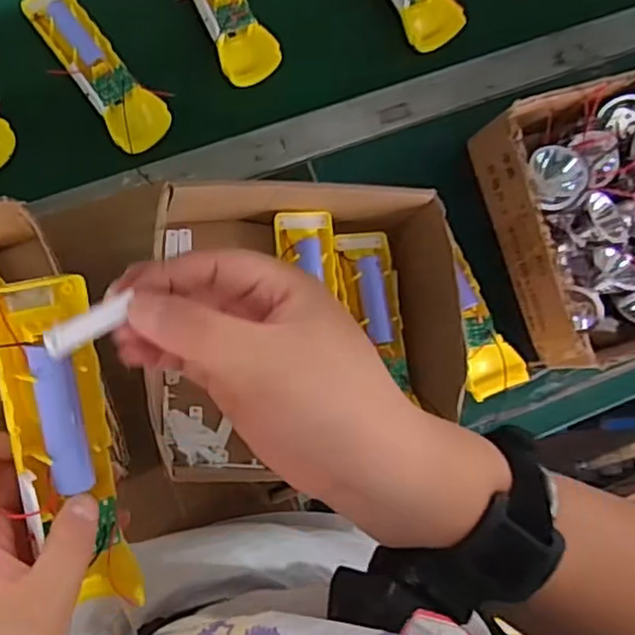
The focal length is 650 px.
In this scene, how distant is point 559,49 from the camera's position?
70.6cm

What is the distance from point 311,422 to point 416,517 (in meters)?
0.06

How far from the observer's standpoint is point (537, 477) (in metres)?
0.27

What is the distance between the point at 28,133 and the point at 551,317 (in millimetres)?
682

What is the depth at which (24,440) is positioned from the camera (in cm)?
24.7

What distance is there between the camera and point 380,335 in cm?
48.8

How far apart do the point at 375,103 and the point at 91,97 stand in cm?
25.5

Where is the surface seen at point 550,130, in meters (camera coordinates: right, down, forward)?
(0.181, -0.149, 0.604)

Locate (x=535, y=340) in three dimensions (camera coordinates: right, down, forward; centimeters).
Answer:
(17.2, 2.3, 59.2)

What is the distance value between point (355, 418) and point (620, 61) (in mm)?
596

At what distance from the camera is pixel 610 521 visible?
0.976 feet

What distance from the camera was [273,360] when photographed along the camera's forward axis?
0.23 metres

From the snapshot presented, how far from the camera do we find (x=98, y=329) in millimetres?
221

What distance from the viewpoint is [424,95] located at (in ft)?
2.09

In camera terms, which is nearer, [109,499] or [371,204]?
[109,499]

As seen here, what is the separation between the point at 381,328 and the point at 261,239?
0.11m

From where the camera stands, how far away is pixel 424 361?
0.50 meters

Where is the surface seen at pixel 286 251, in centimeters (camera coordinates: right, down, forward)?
(-2.8, -4.7, 49.4)

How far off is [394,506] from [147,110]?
429 mm
